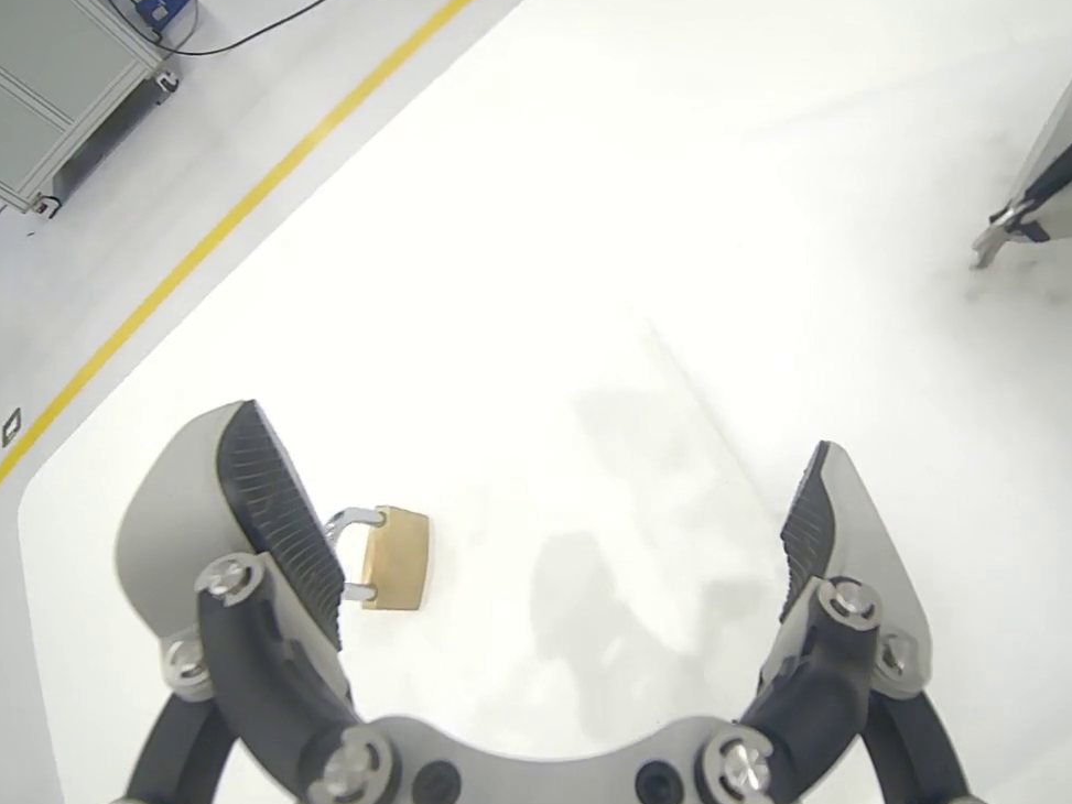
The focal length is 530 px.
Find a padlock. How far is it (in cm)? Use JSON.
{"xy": [397, 546], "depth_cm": 24.0}
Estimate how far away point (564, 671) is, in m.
0.220
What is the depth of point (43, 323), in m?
2.092
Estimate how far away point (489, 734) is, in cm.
22.2
